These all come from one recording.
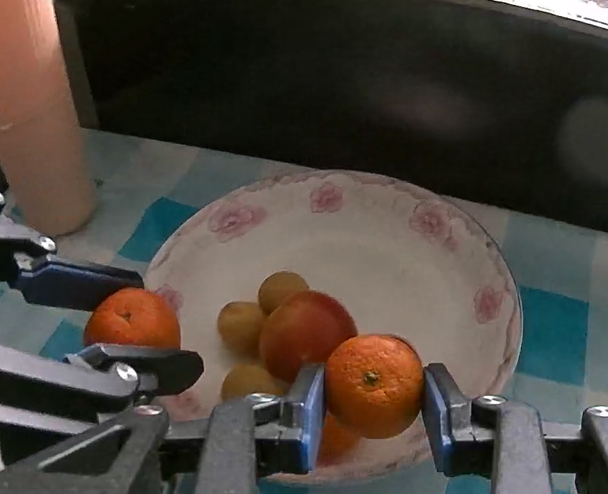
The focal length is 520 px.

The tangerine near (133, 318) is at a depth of 17.2 cm.
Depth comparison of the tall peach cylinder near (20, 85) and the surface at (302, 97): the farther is the surface at (302, 97).
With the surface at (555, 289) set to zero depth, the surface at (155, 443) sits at -18.1 cm.
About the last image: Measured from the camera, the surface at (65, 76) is 27.0 cm away.
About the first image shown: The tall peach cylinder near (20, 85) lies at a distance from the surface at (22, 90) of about 0.4 cm.
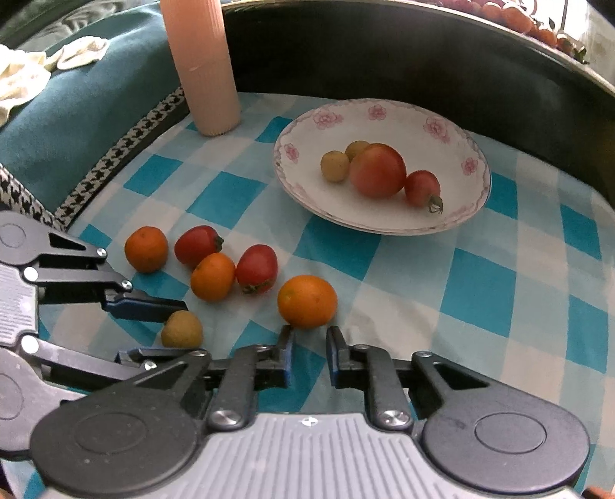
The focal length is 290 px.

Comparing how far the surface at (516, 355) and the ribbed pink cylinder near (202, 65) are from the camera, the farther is the ribbed pink cylinder near (202, 65).
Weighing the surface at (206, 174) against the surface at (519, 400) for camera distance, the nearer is the surface at (519, 400).
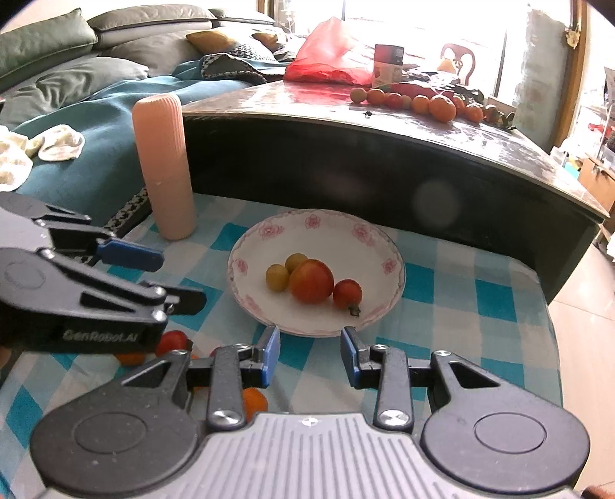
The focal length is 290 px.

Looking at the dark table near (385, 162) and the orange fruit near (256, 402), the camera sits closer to the orange fruit.
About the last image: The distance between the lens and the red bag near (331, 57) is 58.8 cm.
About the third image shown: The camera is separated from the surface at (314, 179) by 35.8 cm.
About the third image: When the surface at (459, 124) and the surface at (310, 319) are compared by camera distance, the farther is the surface at (459, 124).
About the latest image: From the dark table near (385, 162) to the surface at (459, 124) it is 22.0 cm.
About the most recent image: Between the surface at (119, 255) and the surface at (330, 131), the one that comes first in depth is the surface at (119, 255).
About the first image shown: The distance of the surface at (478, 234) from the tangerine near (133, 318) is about 17.4 cm.
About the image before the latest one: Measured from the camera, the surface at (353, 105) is 26.0 cm away.
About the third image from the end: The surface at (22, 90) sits 24.6 cm from the camera.
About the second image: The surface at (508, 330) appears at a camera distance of 15.6 cm.
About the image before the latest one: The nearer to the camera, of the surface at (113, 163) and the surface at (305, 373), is the surface at (305, 373).
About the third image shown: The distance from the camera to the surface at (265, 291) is 29.0 cm.
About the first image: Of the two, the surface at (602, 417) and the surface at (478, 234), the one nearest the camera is the surface at (602, 417).
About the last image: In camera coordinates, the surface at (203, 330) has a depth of 26.2 cm.
